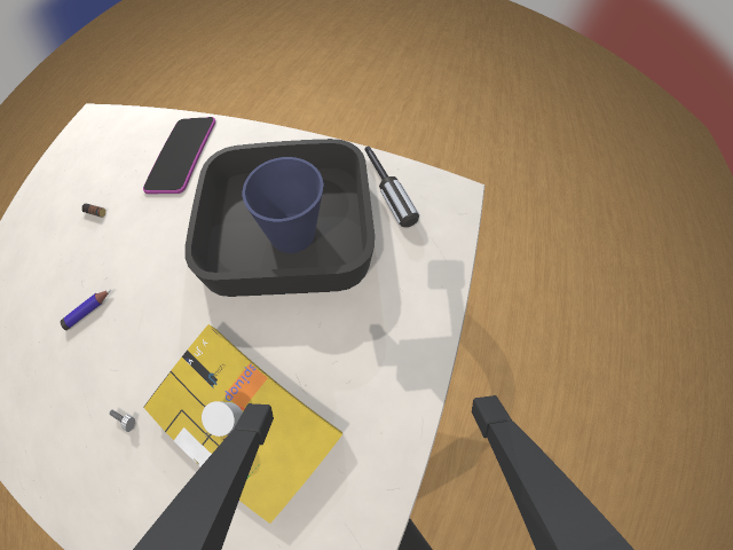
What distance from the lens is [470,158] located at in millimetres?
1395

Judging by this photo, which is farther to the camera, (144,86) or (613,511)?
(144,86)

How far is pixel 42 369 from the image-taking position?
26.5 centimetres

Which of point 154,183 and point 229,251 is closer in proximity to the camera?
point 229,251

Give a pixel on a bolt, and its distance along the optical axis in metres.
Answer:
(126, 421), 0.252 metres

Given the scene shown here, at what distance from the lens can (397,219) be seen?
37.7 cm

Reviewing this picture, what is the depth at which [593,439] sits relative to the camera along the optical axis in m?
0.94

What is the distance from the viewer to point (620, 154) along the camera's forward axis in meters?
1.65

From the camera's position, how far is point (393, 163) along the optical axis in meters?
0.43

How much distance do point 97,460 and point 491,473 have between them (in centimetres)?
107.6

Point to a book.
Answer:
(239, 386)

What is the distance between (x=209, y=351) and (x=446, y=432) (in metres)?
0.88

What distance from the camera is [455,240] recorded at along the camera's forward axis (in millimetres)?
391

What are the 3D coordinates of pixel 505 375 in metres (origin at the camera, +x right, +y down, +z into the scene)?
(0.488, 0.351, 1.020)

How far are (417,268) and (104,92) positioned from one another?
8.356ft

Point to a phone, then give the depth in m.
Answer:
(179, 156), 0.399 m

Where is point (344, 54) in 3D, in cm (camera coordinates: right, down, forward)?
(-13.9, -137.2, 167.8)

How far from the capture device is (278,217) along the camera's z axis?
37.1 cm

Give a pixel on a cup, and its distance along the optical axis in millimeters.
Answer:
[285,198], 353 millimeters

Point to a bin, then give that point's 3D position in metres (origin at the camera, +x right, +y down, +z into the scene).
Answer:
(247, 248), at (-0.138, -0.031, 0.358)

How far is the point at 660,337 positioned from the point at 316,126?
2.02 meters

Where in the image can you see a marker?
[84, 309]
